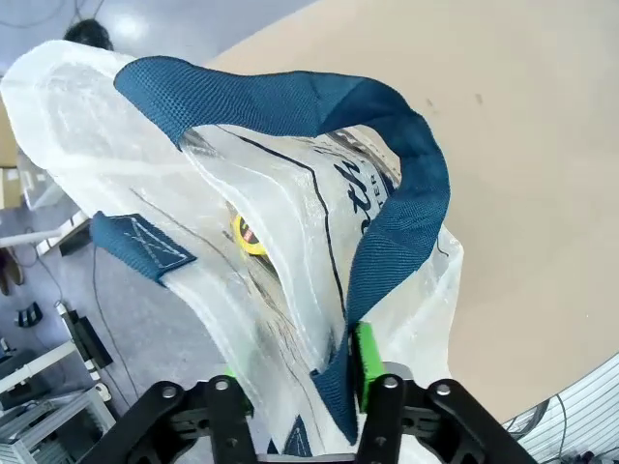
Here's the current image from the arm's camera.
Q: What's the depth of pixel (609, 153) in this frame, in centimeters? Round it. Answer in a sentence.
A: Looking through the camera, pixel (609, 153) is about 32 centimeters away.
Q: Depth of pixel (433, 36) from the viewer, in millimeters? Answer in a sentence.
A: Pixel (433, 36) appears at a camera distance of 326 millimeters.
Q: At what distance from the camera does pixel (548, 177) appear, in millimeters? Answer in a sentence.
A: The depth of pixel (548, 177) is 337 millimeters.
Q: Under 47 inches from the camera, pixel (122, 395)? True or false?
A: False
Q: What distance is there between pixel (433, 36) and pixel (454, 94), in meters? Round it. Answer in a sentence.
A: The distance from pixel (433, 36) to pixel (454, 94) is 0.07 meters.
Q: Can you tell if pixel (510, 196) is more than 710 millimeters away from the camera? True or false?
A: False
